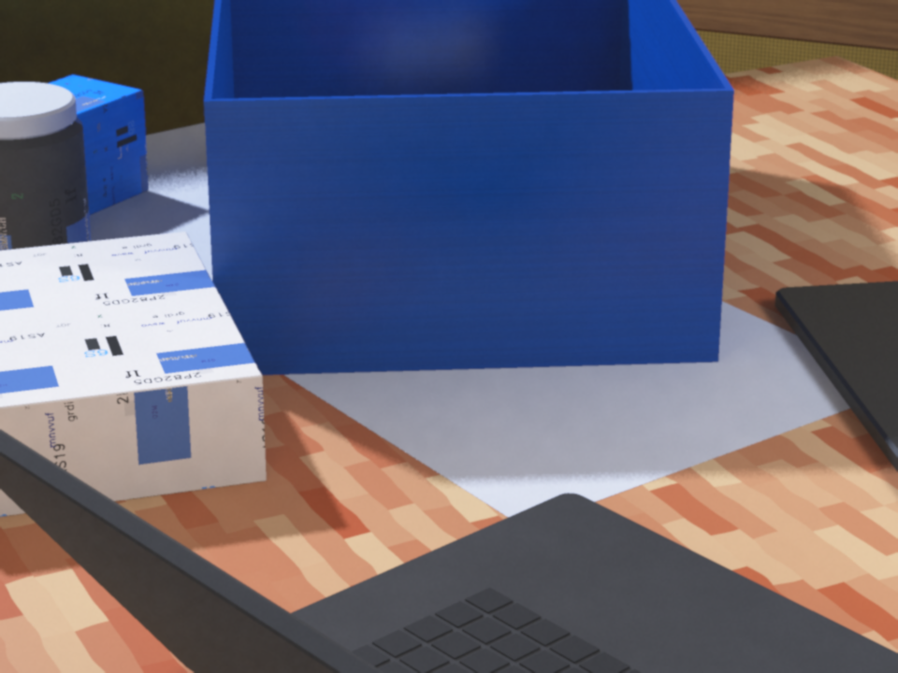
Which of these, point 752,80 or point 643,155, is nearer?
point 643,155

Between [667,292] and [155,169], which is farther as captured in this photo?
[155,169]

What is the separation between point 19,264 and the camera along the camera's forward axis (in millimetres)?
1257

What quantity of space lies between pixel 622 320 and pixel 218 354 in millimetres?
260

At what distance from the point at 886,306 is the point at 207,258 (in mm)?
449

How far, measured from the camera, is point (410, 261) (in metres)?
1.243

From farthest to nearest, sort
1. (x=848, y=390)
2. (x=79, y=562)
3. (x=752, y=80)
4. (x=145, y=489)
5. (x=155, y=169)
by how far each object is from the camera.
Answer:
1. (x=752, y=80)
2. (x=155, y=169)
3. (x=848, y=390)
4. (x=145, y=489)
5. (x=79, y=562)

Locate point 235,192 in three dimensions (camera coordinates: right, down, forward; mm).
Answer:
(-122, -82, 1218)

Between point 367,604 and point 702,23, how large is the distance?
7.096 feet

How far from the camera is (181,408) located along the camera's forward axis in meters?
1.111

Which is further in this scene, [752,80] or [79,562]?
[752,80]

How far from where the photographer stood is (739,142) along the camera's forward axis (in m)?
1.659

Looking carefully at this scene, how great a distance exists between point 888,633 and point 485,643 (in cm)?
19.2

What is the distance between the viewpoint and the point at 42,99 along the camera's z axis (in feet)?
4.493

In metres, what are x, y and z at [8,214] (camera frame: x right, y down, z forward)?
(-0.280, -0.078, 1.357)

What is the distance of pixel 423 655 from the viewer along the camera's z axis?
0.961 metres

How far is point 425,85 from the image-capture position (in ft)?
5.291

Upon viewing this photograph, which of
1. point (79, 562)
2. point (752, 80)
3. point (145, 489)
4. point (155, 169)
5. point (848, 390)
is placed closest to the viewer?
point (79, 562)

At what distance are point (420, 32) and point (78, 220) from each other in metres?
0.340

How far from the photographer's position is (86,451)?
1.105 meters

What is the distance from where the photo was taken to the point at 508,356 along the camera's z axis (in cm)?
127.2

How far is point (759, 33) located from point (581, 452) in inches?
76.84

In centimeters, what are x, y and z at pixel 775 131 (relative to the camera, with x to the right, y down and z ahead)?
(25.8, -16.2, 168.5)
